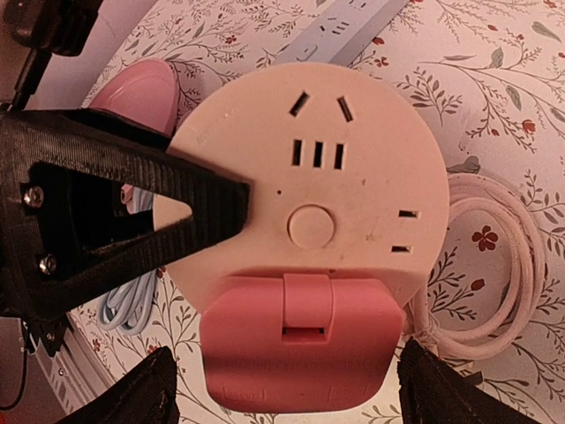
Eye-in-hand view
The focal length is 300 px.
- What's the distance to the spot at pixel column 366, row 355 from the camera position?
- approx. 3 inches
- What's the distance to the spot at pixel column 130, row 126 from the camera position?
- approx. 4 inches
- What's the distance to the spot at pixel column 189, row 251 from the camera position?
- approx. 3 inches
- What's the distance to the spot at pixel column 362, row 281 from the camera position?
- approx. 4 inches
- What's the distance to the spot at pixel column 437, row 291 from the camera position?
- approx. 6 inches
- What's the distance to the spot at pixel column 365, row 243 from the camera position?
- approx. 4 inches
